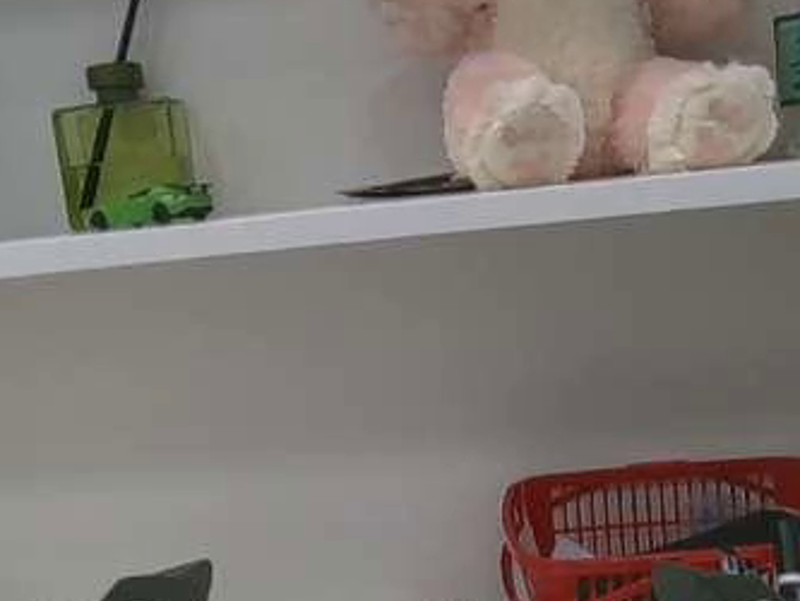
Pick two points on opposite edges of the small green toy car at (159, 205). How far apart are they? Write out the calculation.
Actual size ≈ 7.7 cm
Endpoints: (90, 214), (212, 199)
Size in pixels = √((212 − 90)² + (214 − 199)²) = 123 px
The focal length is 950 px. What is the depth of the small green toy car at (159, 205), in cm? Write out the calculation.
Depth = focal length × actual size / size in pixels = 950 × 7.7 / 123 = 59.5 cm
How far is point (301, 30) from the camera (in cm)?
69.2
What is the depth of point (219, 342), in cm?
74.0
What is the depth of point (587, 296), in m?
0.714
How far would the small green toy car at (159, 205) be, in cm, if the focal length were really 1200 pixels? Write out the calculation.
Depth = focal length × actual size / size in pixels = 1200 × 7.7 / 123 = 75.1 cm
